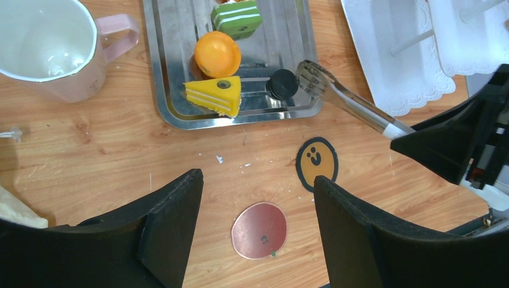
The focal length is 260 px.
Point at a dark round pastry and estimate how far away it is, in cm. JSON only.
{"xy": [282, 83], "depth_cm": 39.6}
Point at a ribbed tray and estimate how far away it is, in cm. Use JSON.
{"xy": [174, 72], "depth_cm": 34.6}
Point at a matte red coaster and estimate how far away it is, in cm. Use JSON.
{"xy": [260, 230], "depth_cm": 37.7}
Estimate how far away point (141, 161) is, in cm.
32.3
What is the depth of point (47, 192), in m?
0.283
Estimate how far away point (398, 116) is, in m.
0.512
